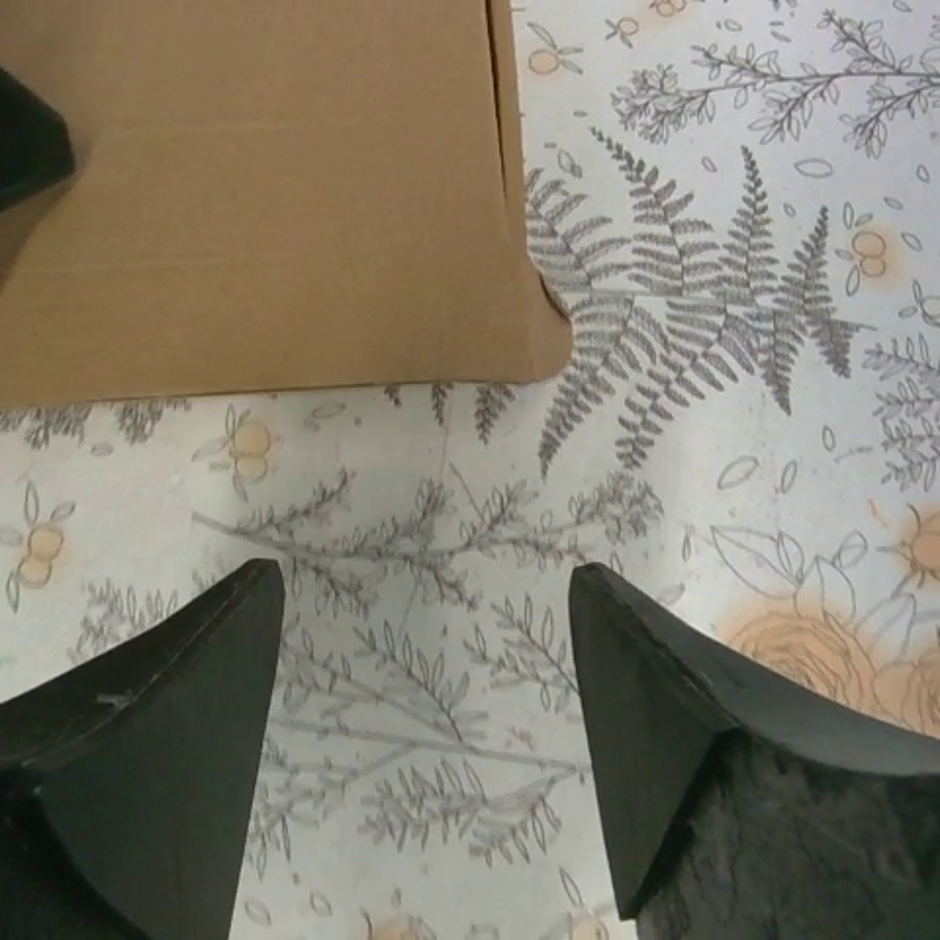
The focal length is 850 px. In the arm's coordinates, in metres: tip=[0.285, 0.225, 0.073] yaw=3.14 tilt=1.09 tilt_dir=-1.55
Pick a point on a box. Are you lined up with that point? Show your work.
Box: at (273, 245)
Where the gripper would land if lowered vertically: (439, 609)
Error right in the picture ≈ -0.036 m
Error up in the picture ≈ 0.079 m
Picture right, in the arm's axes = (cos(yaw), sin(yaw)) = (cos(3.14), sin(3.14)) = (-1.000, 0.002)
Picture up, in the arm's axes = (-sin(yaw), cos(yaw)) = (-0.002, -1.000)
Move = error right * picture right + error up * picture up = -0.036 * (-1.000, 0.002) + 0.079 * (-0.002, -1.000) = (0.036, -0.079) m
Goal = tip + move = (0.285, 0.225) + (0.036, -0.079) = (0.321, 0.146) m
Length of the move = sqrt(0.036^2 + (-0.079)^2) = 0.087 m
Lined up (within 0.02 m)? 0.087 >= 0.02, so no
